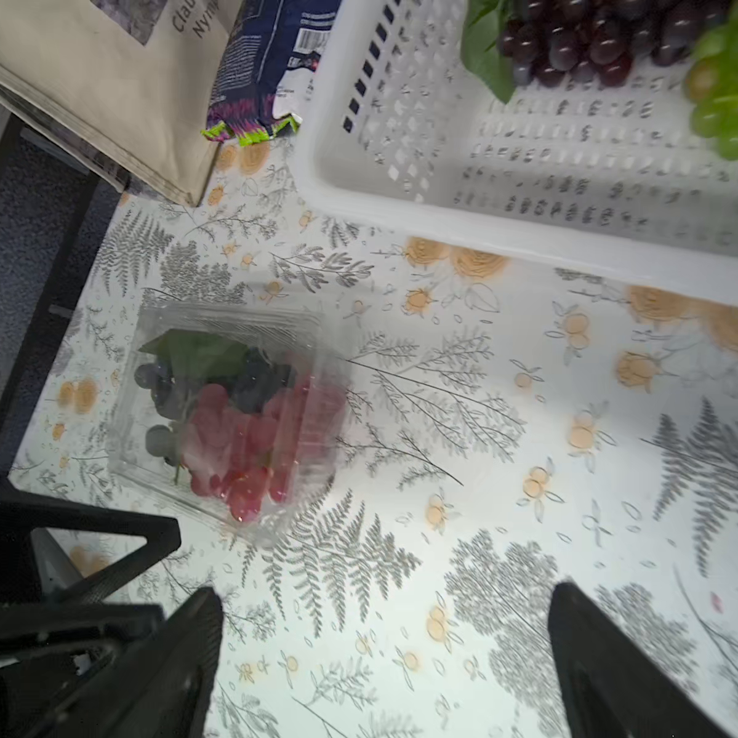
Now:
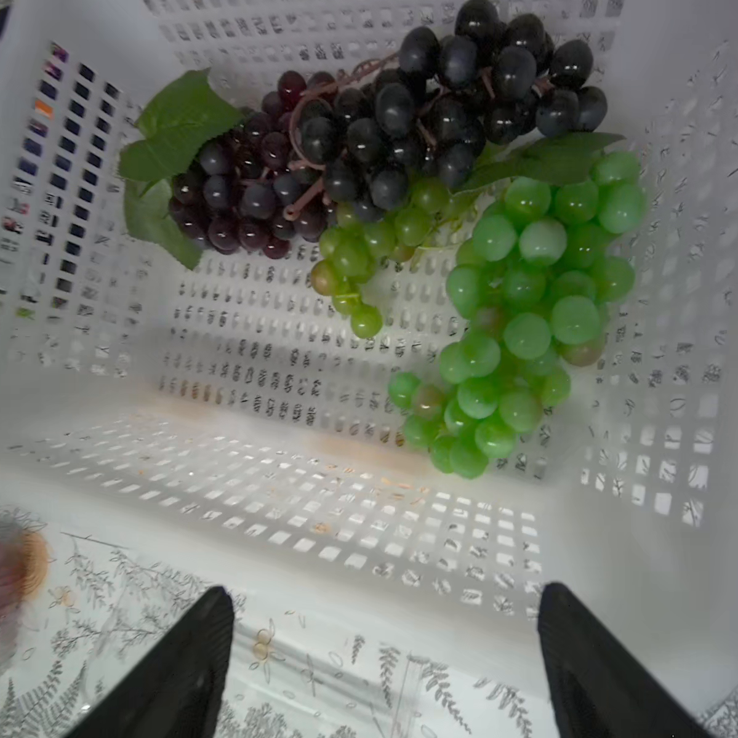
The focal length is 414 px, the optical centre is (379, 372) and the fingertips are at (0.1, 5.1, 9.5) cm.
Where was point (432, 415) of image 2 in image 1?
out of view
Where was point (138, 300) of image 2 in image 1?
[444, 133]
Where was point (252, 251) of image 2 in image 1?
[578, 82]
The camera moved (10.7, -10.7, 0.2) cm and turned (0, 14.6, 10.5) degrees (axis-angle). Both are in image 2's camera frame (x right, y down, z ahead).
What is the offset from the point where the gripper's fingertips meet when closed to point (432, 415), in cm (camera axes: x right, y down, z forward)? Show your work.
In image 1: out of view, so can't triangulate
Estimated depth ≈ 21.2 cm
Right of the camera = (x - centre x) × depth / focal length = (432 - 379) × 21.2 / 414 = 2.7 cm
Down from the camera = (y - centre y) × depth / focal length = (415 - 372) × 21.2 / 414 = 2.2 cm
Offset = (right, down, depth) - fingertips = (2.7, 2.2, 21.2) - (0.1, 5.1, 9.5) = (2.6, -2.9, 11.7) cm
Would closing now pinch that exact spot? no
